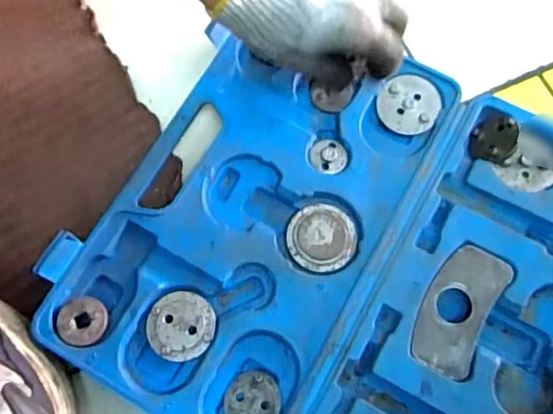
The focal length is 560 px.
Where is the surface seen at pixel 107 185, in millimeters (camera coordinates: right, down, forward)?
(-142, -18, 472)

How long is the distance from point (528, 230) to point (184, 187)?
0.263 metres

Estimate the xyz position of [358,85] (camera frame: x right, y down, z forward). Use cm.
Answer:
(6.9, -10.1, 47.1)

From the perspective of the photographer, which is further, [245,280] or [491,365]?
[245,280]

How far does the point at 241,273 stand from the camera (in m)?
0.426

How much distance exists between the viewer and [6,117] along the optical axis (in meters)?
0.495

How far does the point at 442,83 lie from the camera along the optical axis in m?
0.465

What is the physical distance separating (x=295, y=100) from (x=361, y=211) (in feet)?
0.364

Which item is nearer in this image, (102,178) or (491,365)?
(491,365)

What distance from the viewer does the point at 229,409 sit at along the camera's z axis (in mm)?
396

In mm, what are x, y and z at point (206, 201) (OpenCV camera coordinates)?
(-55, -5, 438)

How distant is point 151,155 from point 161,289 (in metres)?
0.108

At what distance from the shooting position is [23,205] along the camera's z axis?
47.1 centimetres

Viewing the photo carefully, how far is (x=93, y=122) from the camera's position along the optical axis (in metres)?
0.489

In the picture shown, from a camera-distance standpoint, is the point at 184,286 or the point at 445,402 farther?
the point at 184,286

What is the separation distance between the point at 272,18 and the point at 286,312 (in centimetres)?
20.6

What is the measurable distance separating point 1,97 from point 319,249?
315 millimetres

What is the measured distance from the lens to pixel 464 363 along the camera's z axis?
0.388 metres

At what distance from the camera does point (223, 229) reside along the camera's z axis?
429 mm

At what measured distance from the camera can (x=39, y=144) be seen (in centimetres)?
48.7

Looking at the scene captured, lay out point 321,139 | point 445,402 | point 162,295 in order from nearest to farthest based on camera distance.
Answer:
1. point 445,402
2. point 162,295
3. point 321,139

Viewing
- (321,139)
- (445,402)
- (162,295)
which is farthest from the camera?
(321,139)

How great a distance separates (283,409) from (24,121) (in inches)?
12.93
